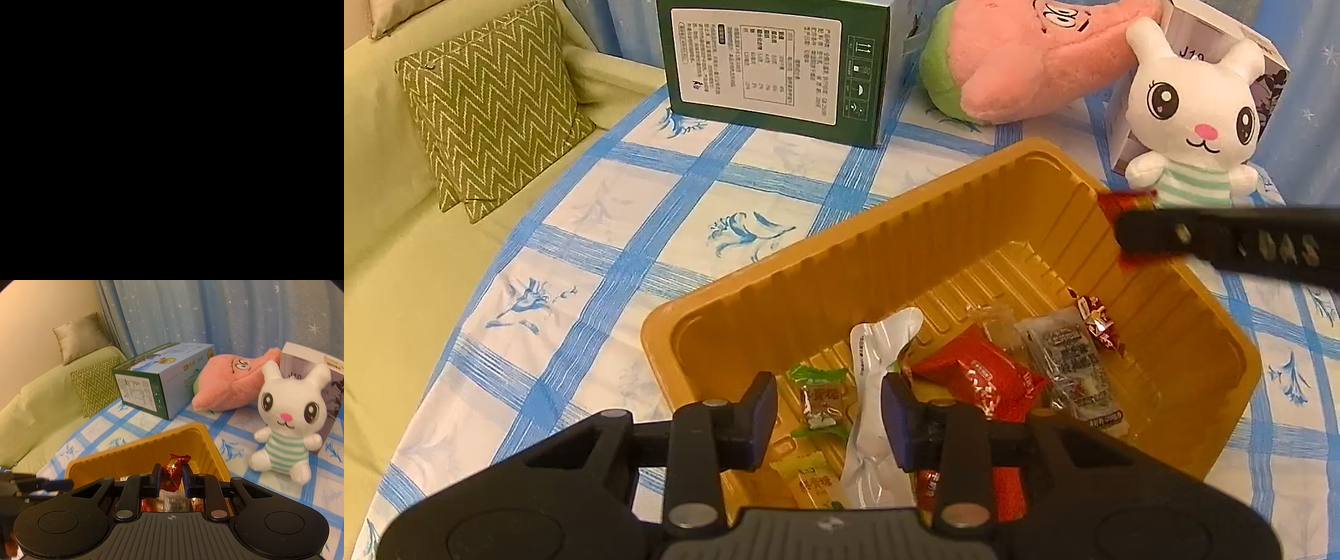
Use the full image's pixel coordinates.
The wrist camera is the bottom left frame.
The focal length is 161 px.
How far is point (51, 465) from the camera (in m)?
0.36
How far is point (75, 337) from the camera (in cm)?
98.8
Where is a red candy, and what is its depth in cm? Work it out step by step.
Pixel: (173, 472)
Endpoints: (165, 490), (179, 455)
Size in pixels = √((179 − 165)² + (490 − 455)²) = 38 px
Real size ≈ 3.4 cm
Depth = focal length × real size ÷ size in pixels = 161 × 3.4 ÷ 38 = 14.4 cm
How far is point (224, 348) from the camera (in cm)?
55.9
